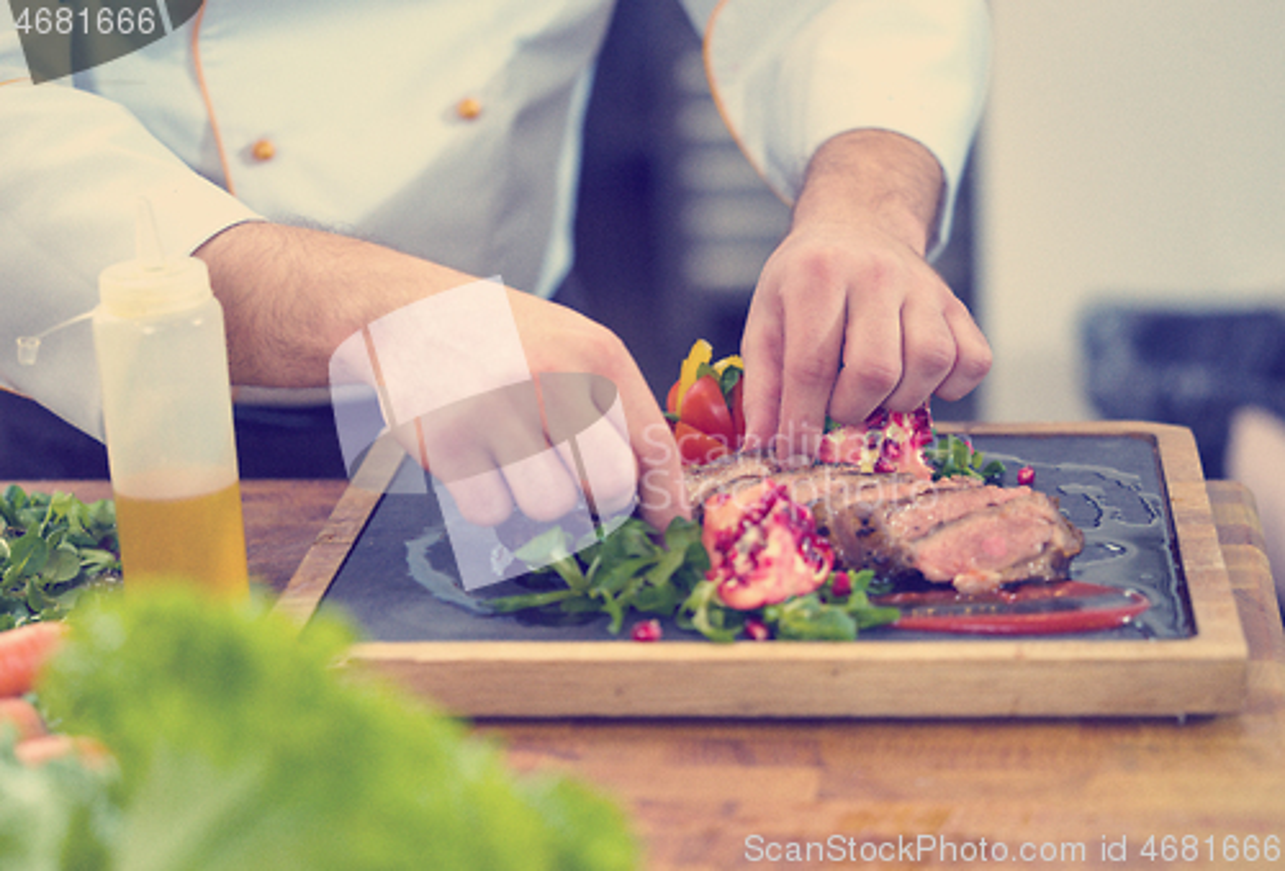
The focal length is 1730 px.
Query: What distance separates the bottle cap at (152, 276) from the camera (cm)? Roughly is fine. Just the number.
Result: 63
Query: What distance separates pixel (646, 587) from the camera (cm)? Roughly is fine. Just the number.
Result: 72
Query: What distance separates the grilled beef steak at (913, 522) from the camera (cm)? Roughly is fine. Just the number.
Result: 77
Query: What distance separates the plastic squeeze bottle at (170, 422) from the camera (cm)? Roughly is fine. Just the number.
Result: 65
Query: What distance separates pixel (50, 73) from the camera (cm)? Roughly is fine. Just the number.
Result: 89
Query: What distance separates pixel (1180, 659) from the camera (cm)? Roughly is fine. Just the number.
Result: 65
